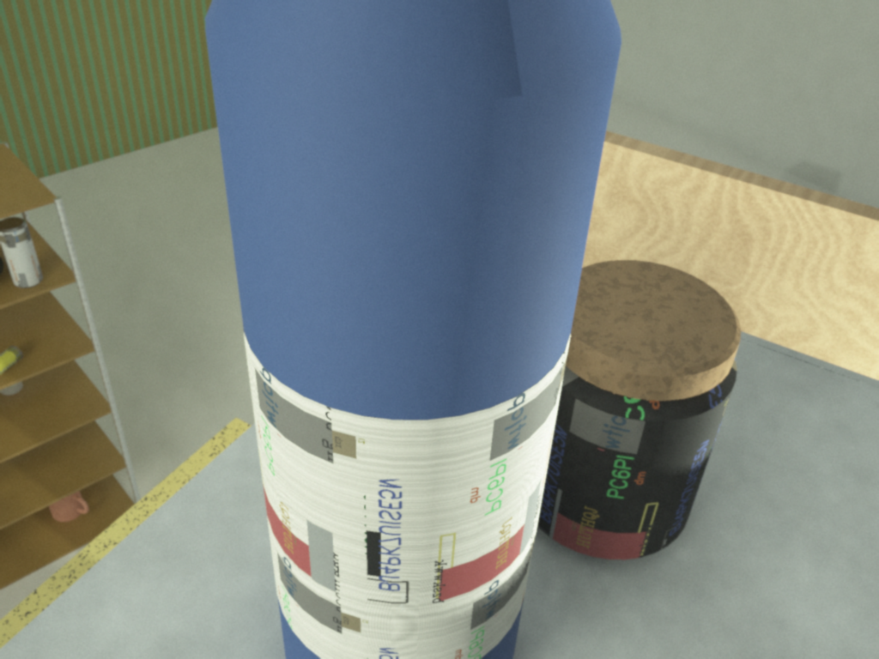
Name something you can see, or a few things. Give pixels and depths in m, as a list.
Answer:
- jar (637, 408): 0.303 m

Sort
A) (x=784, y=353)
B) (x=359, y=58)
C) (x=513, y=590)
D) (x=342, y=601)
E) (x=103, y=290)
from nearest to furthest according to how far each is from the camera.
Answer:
(x=359, y=58) < (x=342, y=601) < (x=513, y=590) < (x=784, y=353) < (x=103, y=290)

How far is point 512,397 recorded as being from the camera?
0.676 feet

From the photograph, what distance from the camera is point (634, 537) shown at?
0.344m

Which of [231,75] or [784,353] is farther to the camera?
[784,353]

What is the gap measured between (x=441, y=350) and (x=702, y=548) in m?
0.228

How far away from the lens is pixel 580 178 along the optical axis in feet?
0.594

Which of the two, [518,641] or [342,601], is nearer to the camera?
[342,601]

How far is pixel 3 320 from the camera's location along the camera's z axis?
74.22 inches

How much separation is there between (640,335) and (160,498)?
0.864m

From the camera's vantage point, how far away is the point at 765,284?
0.705m

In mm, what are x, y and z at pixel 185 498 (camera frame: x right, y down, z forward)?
(-110, 74, 375)

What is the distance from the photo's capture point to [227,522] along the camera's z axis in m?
0.366

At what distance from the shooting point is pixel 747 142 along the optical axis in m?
3.864

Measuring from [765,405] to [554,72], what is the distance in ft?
1.069

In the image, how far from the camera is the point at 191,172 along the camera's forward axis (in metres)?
3.545

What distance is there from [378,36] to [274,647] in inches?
9.73

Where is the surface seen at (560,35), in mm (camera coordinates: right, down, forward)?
(22, -54, 158)
